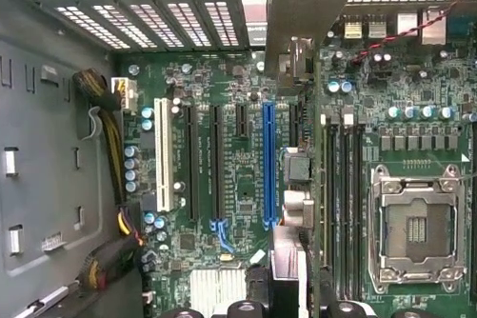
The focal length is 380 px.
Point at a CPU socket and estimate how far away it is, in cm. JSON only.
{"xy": [416, 212], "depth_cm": 29.2}
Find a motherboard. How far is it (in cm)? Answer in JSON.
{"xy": [414, 117], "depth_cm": 29.1}
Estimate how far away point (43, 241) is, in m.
0.20
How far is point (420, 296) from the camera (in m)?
0.30
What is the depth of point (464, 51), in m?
0.29
